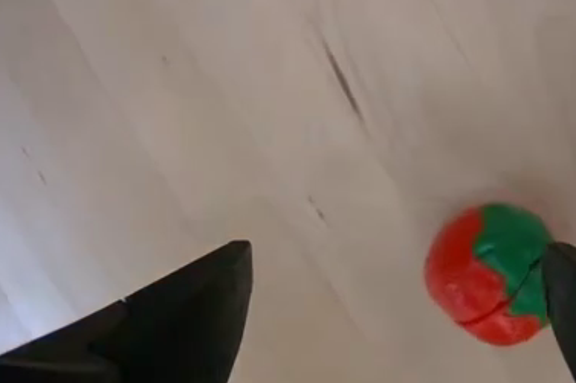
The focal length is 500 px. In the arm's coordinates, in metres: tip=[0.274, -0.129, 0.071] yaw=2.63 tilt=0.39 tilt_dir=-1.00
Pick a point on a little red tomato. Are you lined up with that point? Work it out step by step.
Little red tomato: at (486, 276)
Going straight down, the gripper lands at: (450, 206)
Error right in the image ≈ 0.015 m
Error up in the image ≈ -0.015 m
Image right, in the arm's axes = (cos(yaw), sin(yaw)) = (cos(2.63), sin(2.63)) = (-0.872, 0.490)
Image up, in the arm's axes = (-sin(yaw), cos(yaw)) = (-0.490, -0.872)
Move = error right × image right + error up × image up = 0.015 × (-0.872, 0.490) + (-0.015) × (-0.490, -0.872) = (-0.006, 0.020) m
Target = tip + move = (0.274, -0.129) + (-0.006, 0.020) = (0.268, -0.109) m
Distance to move = √((-0.006)² + 0.020²) = 0.021 m
Lined up (within 0.02 m)? 0.021 ≥ 0.02, so no
